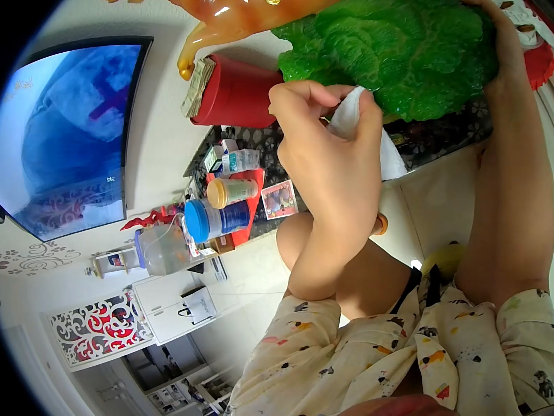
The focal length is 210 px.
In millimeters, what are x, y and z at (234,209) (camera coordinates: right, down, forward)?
(-127, 5, 624)

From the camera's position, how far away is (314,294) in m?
0.300

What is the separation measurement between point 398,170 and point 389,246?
62.0cm

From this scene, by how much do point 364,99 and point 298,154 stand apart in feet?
0.244

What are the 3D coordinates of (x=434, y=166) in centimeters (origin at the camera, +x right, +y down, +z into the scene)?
(98.7, -27.9, 106.1)

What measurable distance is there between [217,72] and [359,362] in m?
0.539

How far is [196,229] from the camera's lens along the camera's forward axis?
581 millimetres

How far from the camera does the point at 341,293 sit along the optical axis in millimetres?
382

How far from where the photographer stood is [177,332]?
1.920 metres

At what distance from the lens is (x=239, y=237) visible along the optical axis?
0.782 m

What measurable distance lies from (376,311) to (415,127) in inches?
13.69

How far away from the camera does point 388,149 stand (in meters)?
0.159

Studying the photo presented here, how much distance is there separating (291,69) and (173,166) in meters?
0.852

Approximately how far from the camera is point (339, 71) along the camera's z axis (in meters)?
0.149

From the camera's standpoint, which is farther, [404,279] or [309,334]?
[404,279]

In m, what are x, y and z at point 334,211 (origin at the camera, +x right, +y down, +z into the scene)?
(0.041, 0.003, 0.147)

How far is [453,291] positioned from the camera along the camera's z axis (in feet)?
0.926

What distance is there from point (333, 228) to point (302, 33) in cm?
17.6

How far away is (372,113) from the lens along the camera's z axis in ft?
0.441
